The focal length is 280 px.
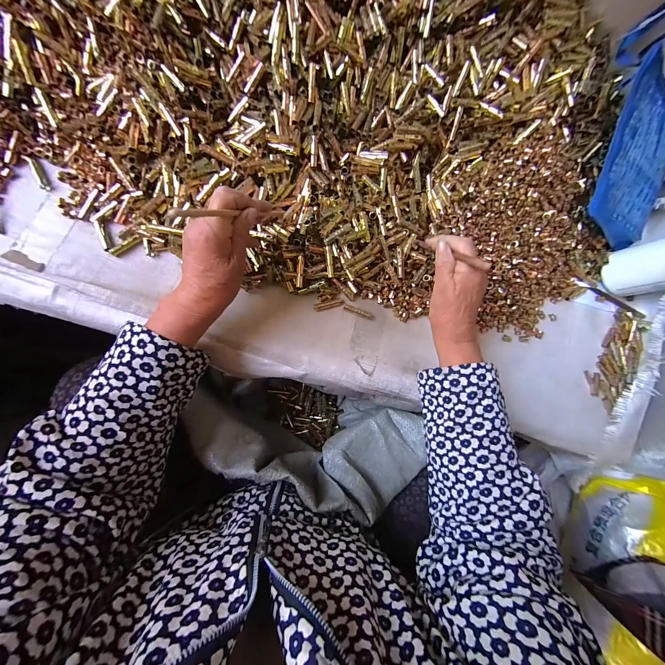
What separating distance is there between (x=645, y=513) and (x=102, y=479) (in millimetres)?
665

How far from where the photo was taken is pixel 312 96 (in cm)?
37.6

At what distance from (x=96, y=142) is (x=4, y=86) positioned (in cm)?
10.4

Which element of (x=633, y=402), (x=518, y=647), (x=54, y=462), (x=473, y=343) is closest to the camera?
(x=518, y=647)

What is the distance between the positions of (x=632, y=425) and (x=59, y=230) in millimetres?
808

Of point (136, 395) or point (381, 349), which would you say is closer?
point (136, 395)

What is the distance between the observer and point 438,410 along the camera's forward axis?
1.085 ft

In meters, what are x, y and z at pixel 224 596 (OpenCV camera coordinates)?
(-0.076, 0.185, 0.196)

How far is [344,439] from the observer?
0.401 meters

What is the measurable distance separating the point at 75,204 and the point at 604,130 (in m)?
0.708

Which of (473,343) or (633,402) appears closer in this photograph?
(473,343)

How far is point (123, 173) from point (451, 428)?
0.482 m

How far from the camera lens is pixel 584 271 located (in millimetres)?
444

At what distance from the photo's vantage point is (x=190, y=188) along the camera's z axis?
0.339 meters

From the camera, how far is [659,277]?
0.388 m

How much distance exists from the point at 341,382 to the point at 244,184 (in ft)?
0.912

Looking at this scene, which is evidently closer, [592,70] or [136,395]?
[136,395]

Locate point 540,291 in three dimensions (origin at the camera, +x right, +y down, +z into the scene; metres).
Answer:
(0.318, -0.063, 0.427)

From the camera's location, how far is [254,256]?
0.355 meters

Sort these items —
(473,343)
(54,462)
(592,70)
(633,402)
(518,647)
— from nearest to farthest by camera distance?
(518,647) < (54,462) < (473,343) < (592,70) < (633,402)

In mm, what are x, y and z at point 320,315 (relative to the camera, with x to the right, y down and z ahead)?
(-16, -22, 372)

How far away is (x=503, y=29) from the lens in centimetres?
35.8

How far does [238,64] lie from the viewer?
0.359 metres
